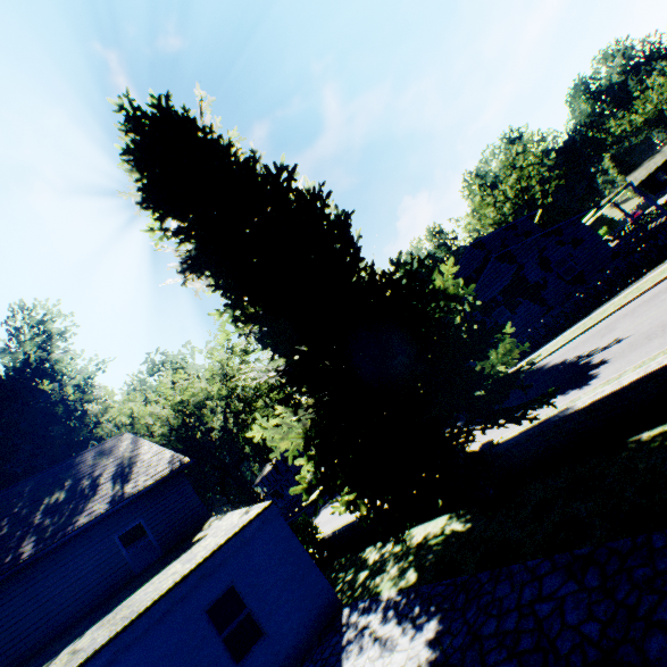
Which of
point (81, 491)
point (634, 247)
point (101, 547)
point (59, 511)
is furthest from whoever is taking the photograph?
point (634, 247)

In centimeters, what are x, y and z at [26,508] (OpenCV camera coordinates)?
(-1217, 694, 1375)

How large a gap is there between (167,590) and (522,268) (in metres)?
27.7

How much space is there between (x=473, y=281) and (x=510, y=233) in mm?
5448

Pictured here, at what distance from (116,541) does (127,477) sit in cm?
274

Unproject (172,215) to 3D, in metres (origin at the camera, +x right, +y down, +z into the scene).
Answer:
(-4.77, -3.46, 10.67)

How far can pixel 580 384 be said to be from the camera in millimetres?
12002

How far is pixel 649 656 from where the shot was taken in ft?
11.8

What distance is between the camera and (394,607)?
7.89 meters

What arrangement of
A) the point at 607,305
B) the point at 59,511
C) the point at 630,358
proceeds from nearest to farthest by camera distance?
the point at 630,358 → the point at 59,511 → the point at 607,305

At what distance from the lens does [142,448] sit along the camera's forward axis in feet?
56.2

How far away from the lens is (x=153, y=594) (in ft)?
28.1

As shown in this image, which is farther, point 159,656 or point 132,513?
point 132,513

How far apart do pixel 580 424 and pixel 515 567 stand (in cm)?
362

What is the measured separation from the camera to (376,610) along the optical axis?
8352 millimetres

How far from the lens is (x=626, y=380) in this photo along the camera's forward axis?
745cm

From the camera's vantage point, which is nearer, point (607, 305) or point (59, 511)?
point (59, 511)

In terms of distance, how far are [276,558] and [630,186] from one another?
3435 cm

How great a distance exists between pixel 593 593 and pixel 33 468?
1088 inches

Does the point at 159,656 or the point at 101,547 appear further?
the point at 101,547

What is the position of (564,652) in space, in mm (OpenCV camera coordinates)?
(2689, 3742, 4225)

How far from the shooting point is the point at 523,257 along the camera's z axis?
2682 centimetres

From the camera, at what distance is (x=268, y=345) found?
963 centimetres
